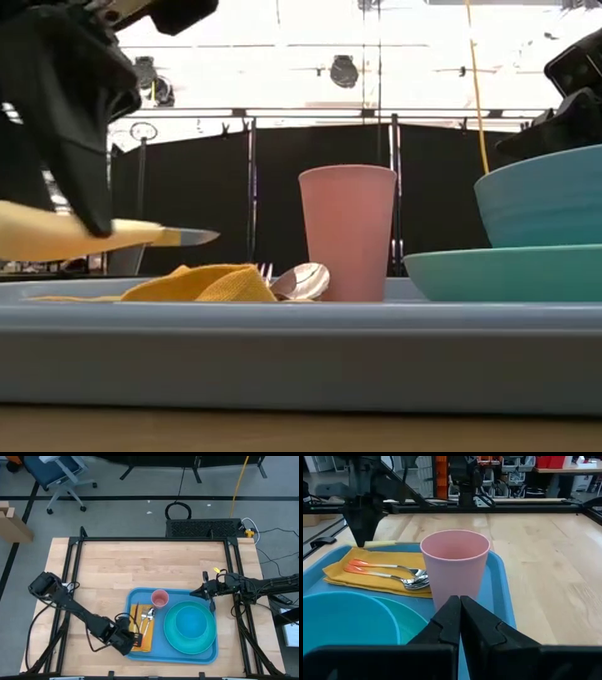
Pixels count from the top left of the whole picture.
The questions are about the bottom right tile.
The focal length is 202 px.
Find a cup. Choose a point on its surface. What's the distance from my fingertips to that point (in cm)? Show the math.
Where the fingertips would meet: at (457, 603), depth ≈ 10.9 cm
Cup: at (455, 565), depth ≈ 21.0 cm
Ahead = object depth − fingertip depth = 21.0 − 10.9 = 10.1 cm
Right of the fingertips ≈ 0.7 cm
Down from the fingertips ≈ -2.2 cm
Total distance = √(ahead² + right² + down²) = √(10.1² + 0.7² + (-2.2)²) = 10.4 cm
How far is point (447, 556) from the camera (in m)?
0.269
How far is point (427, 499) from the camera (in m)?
0.793
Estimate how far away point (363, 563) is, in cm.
38.3
